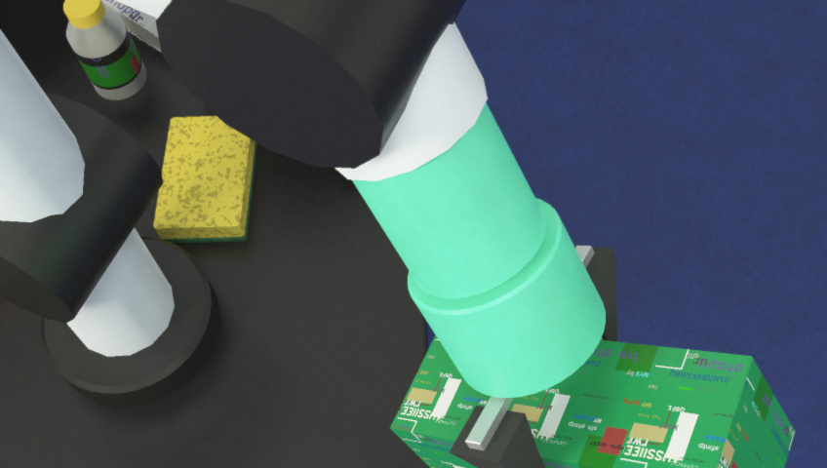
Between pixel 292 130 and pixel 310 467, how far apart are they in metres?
0.400

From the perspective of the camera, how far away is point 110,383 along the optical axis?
799 millimetres

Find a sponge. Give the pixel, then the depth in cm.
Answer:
[205,182], 88.7 cm

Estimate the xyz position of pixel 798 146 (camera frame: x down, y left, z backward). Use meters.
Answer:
(-0.131, -0.579, -1.684)

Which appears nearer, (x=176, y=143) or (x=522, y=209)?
(x=522, y=209)

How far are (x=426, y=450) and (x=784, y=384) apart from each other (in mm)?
997

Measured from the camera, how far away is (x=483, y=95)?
18.54 inches

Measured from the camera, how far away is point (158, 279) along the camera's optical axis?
2.599 feet

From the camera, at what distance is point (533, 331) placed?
51.3 cm

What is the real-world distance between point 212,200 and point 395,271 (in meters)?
0.155

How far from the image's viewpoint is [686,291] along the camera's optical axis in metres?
1.583

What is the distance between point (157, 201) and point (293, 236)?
0.111 m

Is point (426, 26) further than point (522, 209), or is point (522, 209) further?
point (522, 209)

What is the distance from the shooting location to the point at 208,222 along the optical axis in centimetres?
86.9

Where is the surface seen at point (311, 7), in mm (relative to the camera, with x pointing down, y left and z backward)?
(-79, 36, -390)

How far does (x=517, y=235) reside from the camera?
497mm

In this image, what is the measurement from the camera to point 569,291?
51.8cm

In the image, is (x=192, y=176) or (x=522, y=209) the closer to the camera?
(x=522, y=209)
